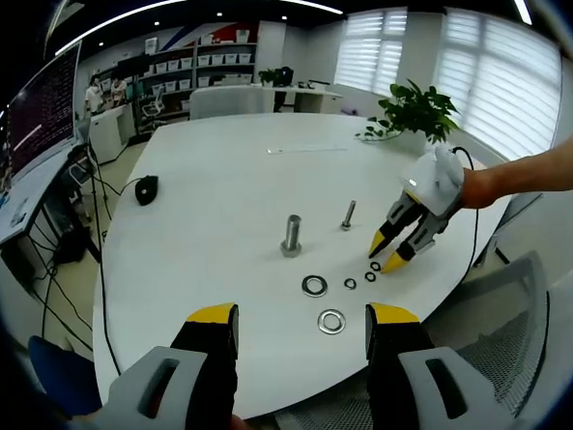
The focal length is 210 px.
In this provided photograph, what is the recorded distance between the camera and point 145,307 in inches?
8.43

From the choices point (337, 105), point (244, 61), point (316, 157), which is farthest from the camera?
point (244, 61)

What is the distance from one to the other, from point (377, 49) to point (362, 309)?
3.71 m

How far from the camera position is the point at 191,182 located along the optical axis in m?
0.46

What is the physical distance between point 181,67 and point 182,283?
170.95 inches

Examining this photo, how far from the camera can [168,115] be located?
3198 mm

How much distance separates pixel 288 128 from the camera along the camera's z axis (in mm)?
850

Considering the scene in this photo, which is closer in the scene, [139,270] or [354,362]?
[354,362]

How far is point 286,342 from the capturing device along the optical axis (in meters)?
0.21

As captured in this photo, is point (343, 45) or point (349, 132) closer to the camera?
point (349, 132)

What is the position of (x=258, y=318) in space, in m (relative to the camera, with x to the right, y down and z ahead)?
(-0.036, 0.130, 0.233)

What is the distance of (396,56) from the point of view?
202.1cm

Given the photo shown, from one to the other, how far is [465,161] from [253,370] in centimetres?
152.7

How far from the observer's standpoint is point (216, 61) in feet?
9.90

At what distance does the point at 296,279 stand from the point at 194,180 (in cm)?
35.5

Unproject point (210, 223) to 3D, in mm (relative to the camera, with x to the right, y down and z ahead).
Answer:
(-140, 16, 357)

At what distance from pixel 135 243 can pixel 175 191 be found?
0.17 meters

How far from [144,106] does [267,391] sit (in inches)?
162.02

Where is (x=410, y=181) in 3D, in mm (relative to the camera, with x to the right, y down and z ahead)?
(143, -40, 204)

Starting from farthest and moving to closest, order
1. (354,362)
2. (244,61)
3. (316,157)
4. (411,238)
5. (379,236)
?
(244,61)
(316,157)
(379,236)
(411,238)
(354,362)

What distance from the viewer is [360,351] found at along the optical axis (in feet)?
0.66

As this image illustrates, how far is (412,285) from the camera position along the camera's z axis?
0.28m

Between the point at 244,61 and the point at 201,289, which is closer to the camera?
the point at 201,289
